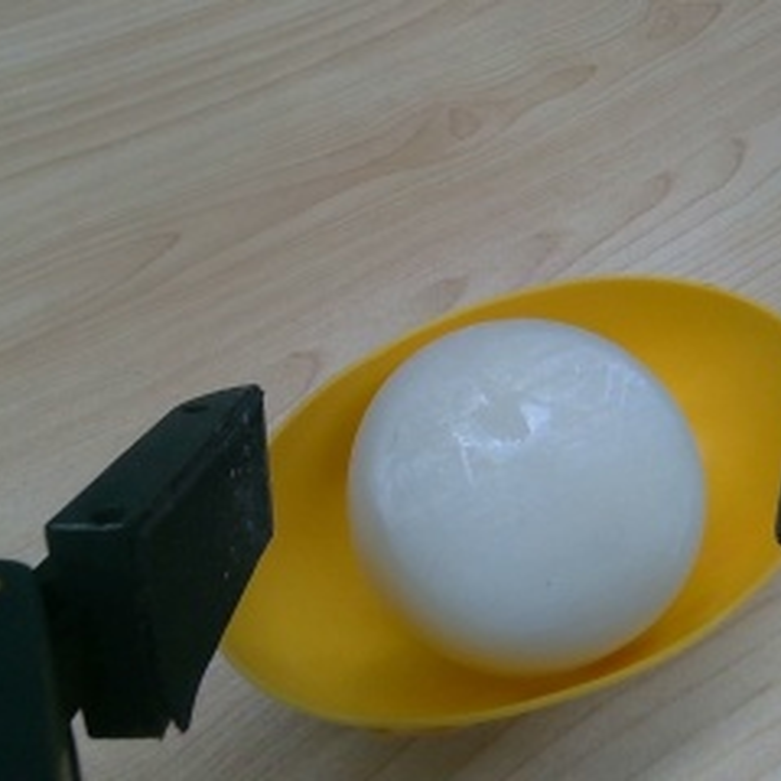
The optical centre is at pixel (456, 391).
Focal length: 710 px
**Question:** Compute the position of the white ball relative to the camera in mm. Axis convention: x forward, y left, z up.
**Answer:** (117, -12, -15)

